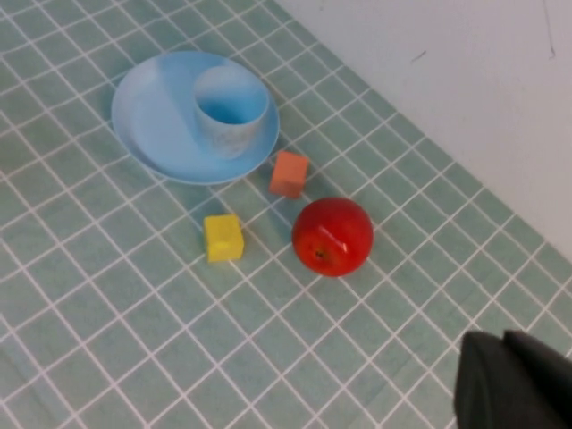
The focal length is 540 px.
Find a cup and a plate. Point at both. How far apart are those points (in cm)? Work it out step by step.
Cup: at (231, 97), depth ~ 62.7 cm
Plate: at (154, 124), depth ~ 62.8 cm
Gap across the image ~ 9.4 cm
Depth gap = 62.8 - 62.7 = 0.1 cm
Total distance = sqrt(gap across the image**2 + depth gap**2) = sqrt(9.4**2 + 0.1**2) = 9.4 cm
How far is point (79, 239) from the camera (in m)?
0.55
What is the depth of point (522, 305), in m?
0.62
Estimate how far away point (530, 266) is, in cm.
64.8
